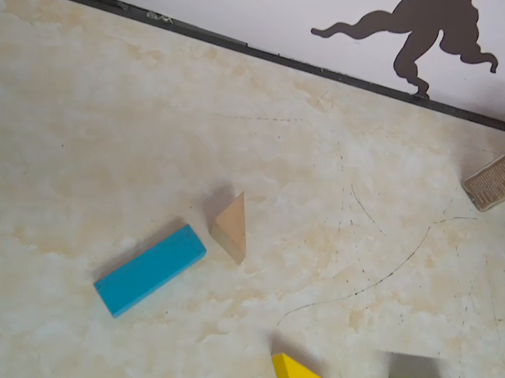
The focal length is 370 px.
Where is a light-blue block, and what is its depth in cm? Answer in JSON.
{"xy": [178, 252], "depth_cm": 31.9}
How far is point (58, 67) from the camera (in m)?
0.369
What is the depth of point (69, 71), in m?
0.370
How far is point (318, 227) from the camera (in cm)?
38.3
